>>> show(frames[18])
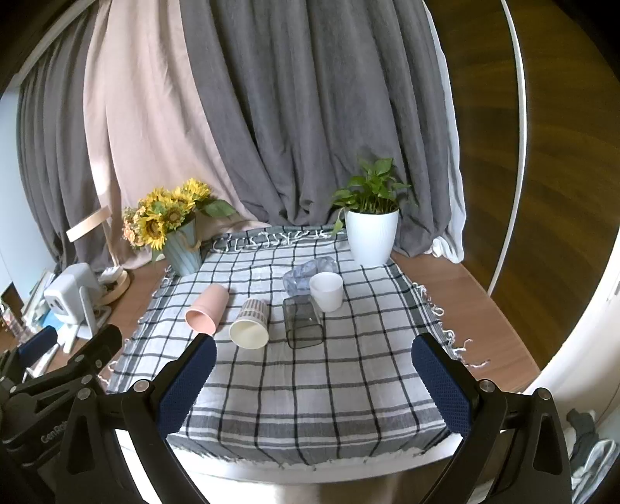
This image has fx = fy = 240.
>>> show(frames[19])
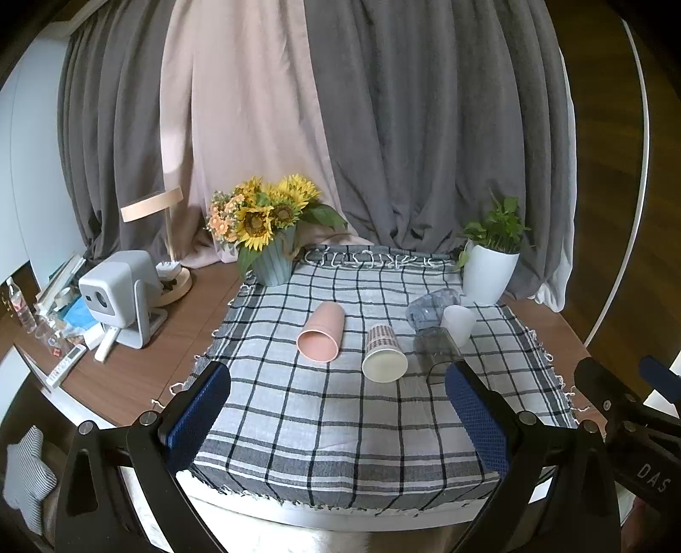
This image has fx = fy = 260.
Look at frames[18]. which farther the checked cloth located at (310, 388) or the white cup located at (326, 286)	the white cup
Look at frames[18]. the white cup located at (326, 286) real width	67mm
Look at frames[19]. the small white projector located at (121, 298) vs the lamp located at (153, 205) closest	the small white projector
